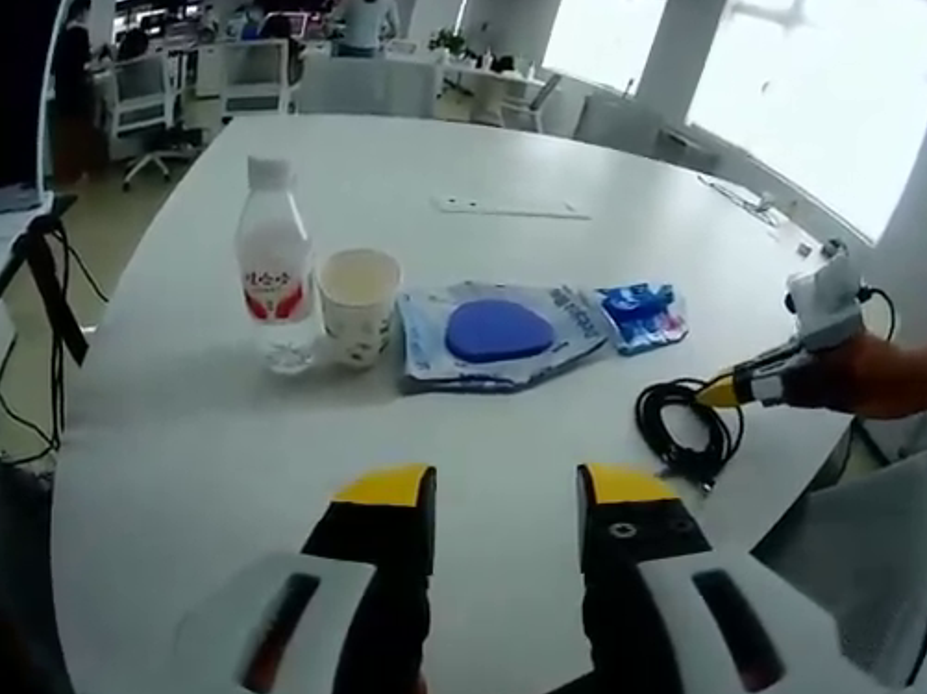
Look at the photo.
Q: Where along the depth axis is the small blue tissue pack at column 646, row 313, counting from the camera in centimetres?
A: 45.8
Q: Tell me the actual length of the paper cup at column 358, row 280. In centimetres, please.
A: 9.6
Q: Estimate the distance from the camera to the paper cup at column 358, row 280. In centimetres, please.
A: 29.4
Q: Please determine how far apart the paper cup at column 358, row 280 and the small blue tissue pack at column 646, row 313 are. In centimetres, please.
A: 33.4
